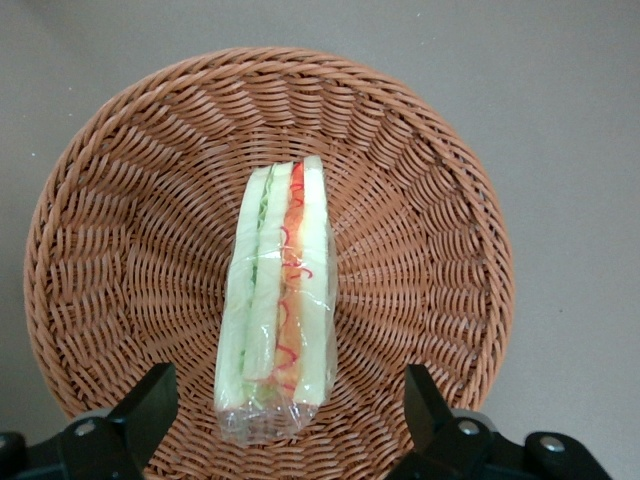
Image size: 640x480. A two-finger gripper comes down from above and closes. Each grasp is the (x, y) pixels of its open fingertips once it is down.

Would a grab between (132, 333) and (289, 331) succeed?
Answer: No

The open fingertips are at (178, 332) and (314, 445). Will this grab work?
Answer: Yes

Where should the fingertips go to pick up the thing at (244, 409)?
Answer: [[201, 346], [358, 337]]

